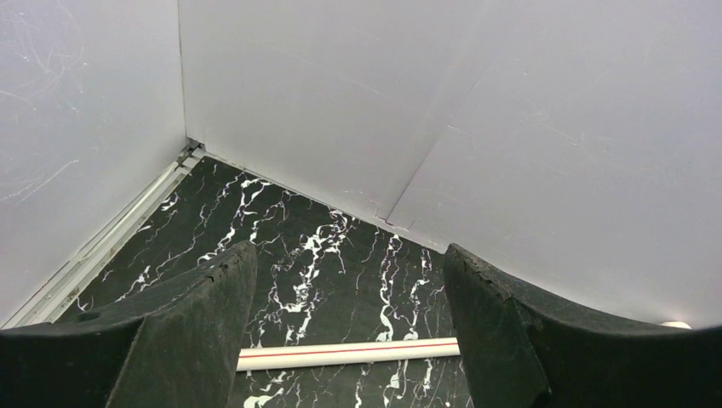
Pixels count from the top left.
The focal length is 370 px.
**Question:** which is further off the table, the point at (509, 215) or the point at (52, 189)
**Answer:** point at (509, 215)

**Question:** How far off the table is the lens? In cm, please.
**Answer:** 49.7

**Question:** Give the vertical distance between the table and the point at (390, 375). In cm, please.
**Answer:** 0.0

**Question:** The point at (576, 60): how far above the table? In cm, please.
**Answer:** 36.9

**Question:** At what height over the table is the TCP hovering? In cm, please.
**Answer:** 37.6

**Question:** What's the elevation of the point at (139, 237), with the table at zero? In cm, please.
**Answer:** 0.0

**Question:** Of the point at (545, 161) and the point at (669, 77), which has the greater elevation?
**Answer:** point at (669, 77)

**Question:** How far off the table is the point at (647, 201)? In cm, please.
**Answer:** 24.1

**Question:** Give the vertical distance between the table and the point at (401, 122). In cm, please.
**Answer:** 20.3

